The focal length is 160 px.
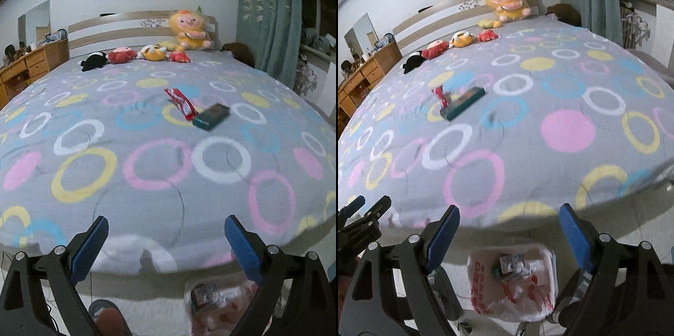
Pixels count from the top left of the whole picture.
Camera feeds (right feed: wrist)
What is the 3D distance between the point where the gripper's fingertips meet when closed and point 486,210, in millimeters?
97

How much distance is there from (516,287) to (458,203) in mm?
470

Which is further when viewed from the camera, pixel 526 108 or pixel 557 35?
pixel 557 35

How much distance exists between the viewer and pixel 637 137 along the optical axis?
21.1cm

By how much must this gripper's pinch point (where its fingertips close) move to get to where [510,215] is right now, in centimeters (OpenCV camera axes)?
(0.0, 2.9, 8.2)

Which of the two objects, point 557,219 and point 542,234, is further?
point 542,234

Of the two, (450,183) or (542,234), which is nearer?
(450,183)

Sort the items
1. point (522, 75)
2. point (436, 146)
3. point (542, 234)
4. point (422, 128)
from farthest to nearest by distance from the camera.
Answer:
point (542, 234) > point (522, 75) > point (422, 128) > point (436, 146)

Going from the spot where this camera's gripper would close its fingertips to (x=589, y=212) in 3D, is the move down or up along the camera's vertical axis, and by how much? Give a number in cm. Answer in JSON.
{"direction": "down", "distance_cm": 3.5}

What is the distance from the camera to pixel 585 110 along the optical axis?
266 millimetres

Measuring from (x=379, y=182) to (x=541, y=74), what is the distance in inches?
19.13

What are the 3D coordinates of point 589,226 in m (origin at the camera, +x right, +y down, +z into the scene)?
(0.050, 0.036, 0.083)

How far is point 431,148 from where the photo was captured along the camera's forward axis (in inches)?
11.52

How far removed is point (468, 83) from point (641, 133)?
0.452 meters

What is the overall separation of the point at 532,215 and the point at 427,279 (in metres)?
0.173

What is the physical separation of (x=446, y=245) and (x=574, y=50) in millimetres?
671

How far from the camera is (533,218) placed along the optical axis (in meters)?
0.210

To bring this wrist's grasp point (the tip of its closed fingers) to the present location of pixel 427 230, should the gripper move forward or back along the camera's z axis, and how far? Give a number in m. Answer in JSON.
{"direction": "back", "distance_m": 0.047}

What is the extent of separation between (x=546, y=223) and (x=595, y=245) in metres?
0.163

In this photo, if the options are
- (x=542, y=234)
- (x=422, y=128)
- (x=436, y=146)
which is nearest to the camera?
(x=436, y=146)

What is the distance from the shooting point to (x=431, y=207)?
0.230 m

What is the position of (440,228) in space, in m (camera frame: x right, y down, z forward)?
(-0.039, 0.036, 0.085)

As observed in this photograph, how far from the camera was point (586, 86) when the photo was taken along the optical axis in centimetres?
30.8

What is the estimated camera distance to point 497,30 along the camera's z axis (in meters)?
0.884

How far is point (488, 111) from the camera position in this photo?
31.7 cm

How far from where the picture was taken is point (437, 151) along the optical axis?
28.2 cm

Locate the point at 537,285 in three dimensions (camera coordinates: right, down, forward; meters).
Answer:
(0.102, 0.396, 0.418)
